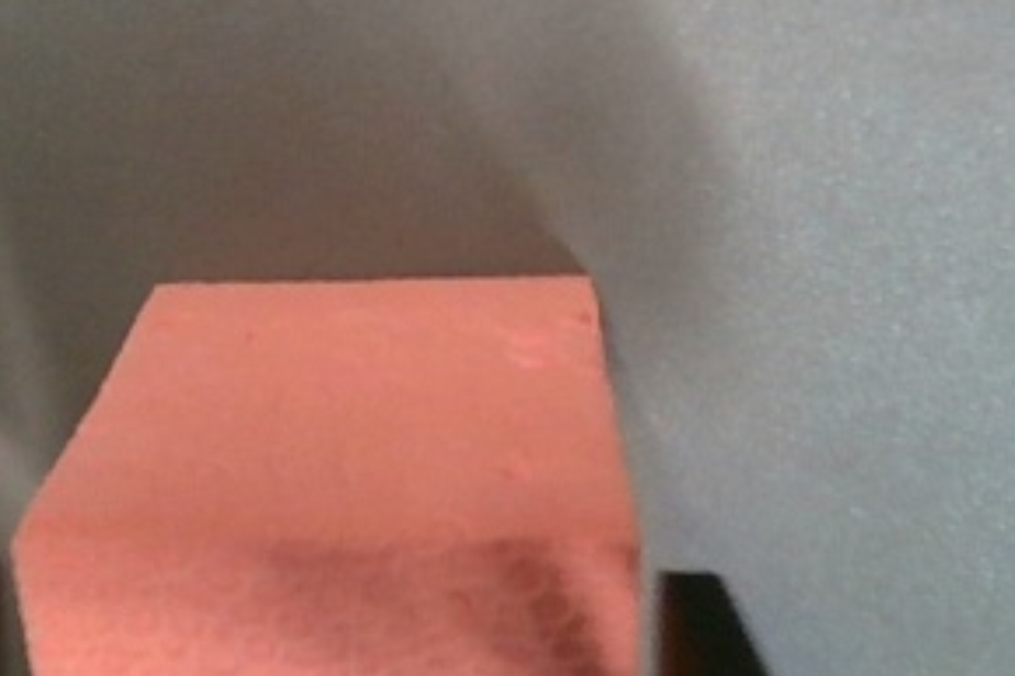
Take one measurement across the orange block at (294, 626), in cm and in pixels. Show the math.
Real size ≈ 5.8 cm
Opposite edges: (26, 626), (635, 626)
Apparent size = 635 - 26 = 609 px
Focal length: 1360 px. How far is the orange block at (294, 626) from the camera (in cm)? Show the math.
Depth = focal length · real size / apparent size = 1360 · 5.8 / 609 = 13.0 cm
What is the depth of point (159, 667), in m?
0.129
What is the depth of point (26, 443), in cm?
19.3
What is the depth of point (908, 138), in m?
0.172
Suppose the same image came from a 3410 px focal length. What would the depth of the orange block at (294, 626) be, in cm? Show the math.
Depth = focal length · real size / apparent size = 3410 · 5.8 / 609 = 32.5 cm
